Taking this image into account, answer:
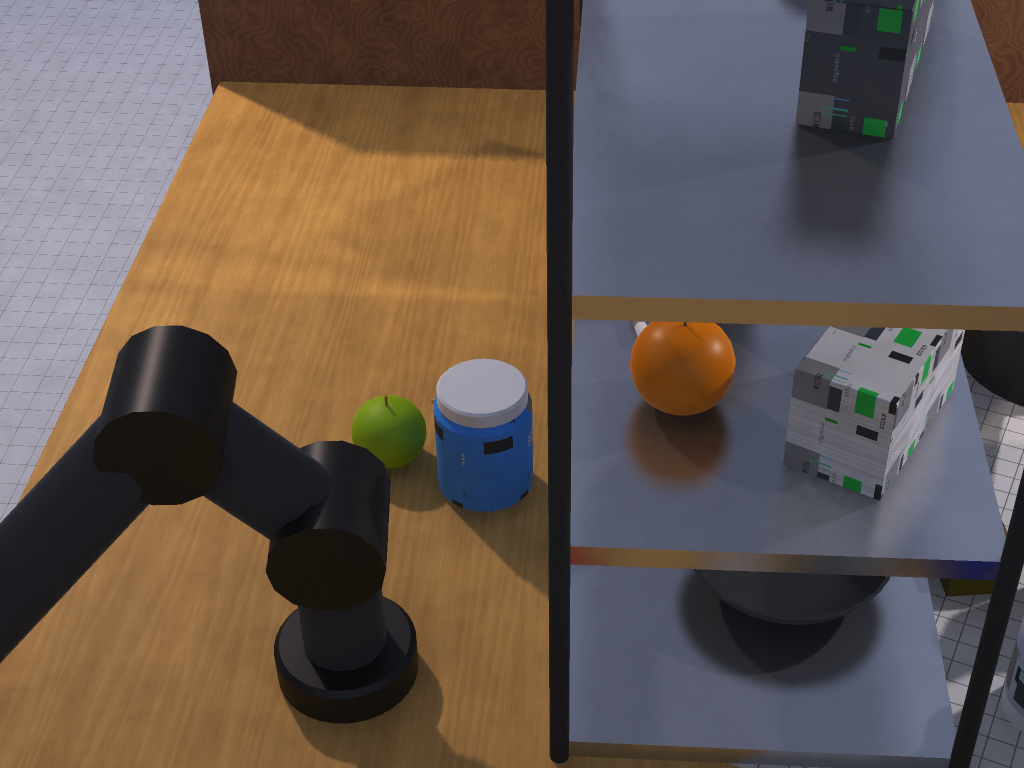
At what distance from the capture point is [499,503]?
1.28m

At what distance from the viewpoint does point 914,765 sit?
107.7 centimetres

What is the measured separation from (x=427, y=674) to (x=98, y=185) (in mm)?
1942

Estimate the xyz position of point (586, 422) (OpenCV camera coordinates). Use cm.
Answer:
(5.0, 2.6, 105.5)

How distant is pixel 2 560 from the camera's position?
97.8cm

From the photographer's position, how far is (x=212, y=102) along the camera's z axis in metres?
1.82

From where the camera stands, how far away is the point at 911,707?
1.10 metres

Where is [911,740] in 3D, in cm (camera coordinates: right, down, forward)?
(27.5, 24.5, 108.1)

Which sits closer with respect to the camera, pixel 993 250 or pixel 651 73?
pixel 993 250

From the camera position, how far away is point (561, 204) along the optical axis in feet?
2.63

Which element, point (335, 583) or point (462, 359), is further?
point (462, 359)

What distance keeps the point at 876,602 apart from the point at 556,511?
357mm

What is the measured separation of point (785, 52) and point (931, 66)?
0.10 m

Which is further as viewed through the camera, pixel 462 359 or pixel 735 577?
pixel 462 359

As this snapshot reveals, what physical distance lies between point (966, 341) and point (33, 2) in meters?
2.65

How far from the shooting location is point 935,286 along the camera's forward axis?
2.772ft

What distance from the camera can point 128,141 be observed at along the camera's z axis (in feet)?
9.83
